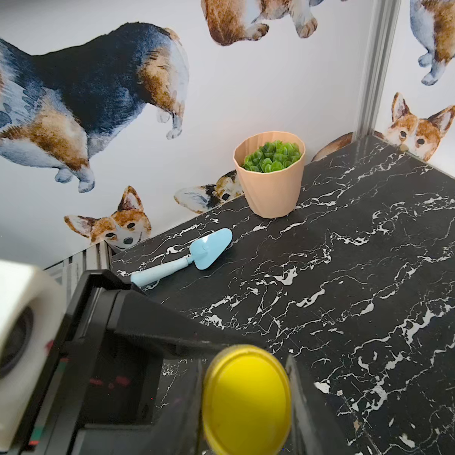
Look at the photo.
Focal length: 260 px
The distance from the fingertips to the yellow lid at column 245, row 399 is 12 millimetres.
